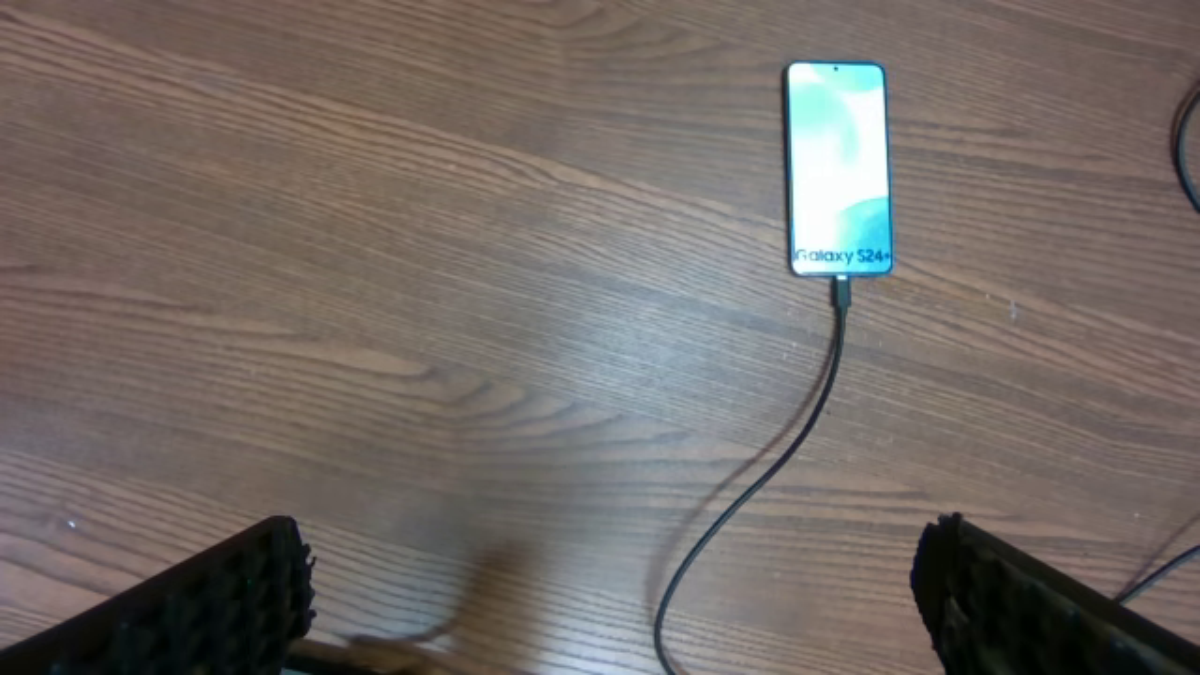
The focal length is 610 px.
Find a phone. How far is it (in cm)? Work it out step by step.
Location: (839, 165)
Endpoints: (834, 63), (842, 274)
Size in pixels = sqrt((842 - 834)^2 + (274 - 63)^2) = 211 px
Actual size: about 15.5 cm
Distance from the camera = focal length * actual size / size in pixels = 610 * 15.5 / 211 = 44.8 cm
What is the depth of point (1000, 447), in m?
0.441
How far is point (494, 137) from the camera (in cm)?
42.8
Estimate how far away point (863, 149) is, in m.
0.438
